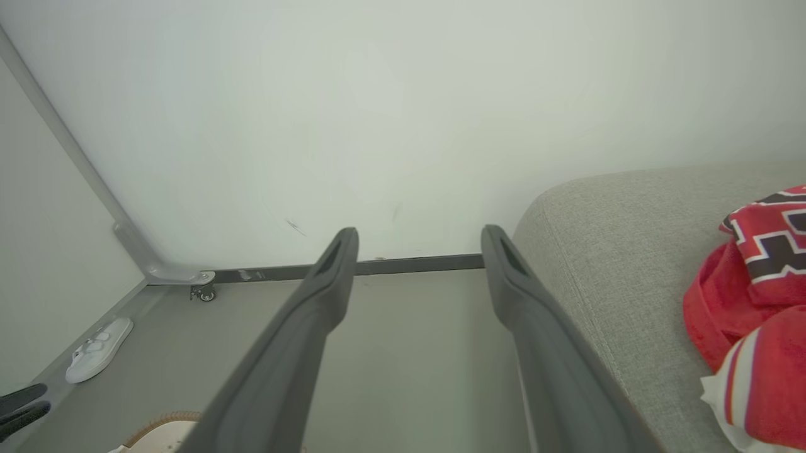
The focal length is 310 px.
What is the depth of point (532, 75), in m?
0.510
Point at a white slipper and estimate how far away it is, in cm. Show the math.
Position in the image: (97, 348)
Edge pixels: (88, 338), (109, 362)
Size in pixels = sqrt((109 - 88)**2 + (362 - 338)**2) = 32 px
Actual size ~ 7.3 cm
Depth = focal length * actual size / size in pixels = 310 * 7.3 / 32 = 70.7 cm
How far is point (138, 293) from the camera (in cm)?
83.6
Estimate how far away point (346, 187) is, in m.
0.677
